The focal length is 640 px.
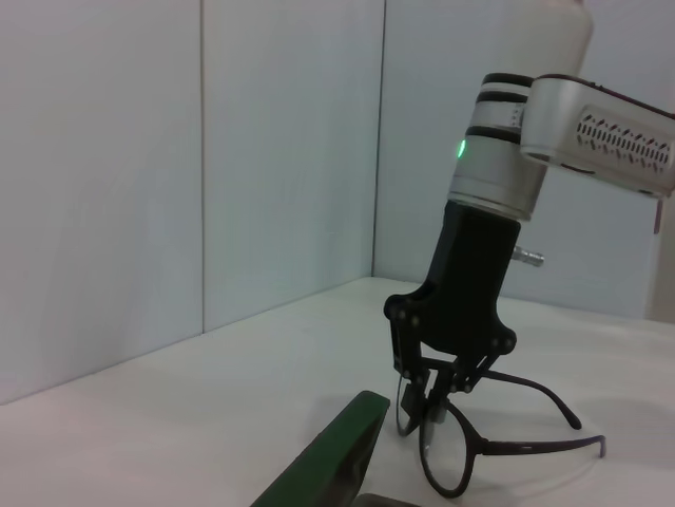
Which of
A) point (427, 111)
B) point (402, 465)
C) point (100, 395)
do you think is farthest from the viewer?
point (427, 111)

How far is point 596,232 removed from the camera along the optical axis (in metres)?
0.85

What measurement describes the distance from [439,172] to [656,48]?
31.3 cm

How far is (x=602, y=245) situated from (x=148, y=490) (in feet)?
2.18

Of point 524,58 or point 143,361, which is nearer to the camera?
point 524,58

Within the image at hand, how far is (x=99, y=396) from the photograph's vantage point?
52.6 centimetres

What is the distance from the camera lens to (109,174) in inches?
21.84

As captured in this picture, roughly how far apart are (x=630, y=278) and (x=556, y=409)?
0.36 m

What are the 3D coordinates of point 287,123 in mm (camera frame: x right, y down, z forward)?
(-52, -161, 775)

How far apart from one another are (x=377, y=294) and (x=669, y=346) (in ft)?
1.20

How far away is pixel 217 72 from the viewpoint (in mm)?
657

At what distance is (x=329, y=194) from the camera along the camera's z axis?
884mm

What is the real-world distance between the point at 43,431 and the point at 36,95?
24.8cm

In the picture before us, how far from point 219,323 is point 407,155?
0.42 m

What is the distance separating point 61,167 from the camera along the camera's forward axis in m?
0.51

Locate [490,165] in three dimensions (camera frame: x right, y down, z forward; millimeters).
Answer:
(97, -55, 389)

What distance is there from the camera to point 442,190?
94.9cm

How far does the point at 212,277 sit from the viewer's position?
0.69 metres

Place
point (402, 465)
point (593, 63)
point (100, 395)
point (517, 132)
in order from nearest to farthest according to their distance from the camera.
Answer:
point (517, 132) < point (402, 465) < point (100, 395) < point (593, 63)

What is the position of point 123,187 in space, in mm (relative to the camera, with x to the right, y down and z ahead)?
(-182, -61, 569)

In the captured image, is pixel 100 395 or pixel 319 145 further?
pixel 319 145

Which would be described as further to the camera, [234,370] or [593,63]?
[593,63]

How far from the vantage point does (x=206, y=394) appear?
54.2 cm
